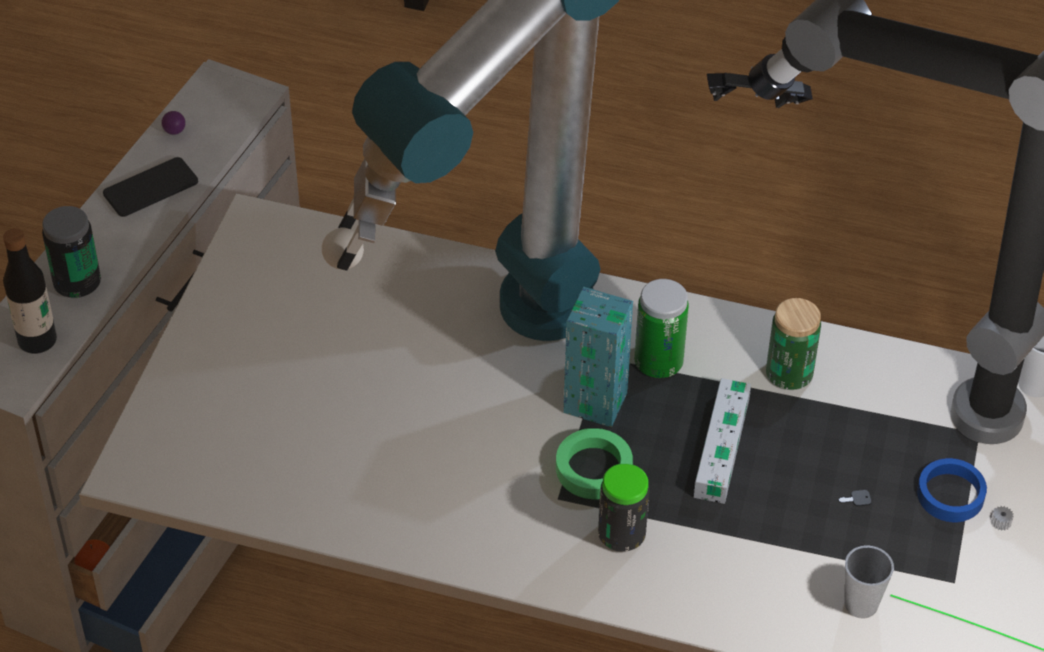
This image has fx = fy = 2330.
> What distance separates the ball at x=338, y=247 from the camera in feet?
10.3 feet
> How far off is the cup at x=866, y=579 from whoever took this picture in feet?
10.4 feet
> Looking at this photo, what's the depth of the gear at x=1001, y=517 in feet?
10.7 feet
> How far from the camera would you say the spot at x=366, y=81 is in feet?
9.7 feet
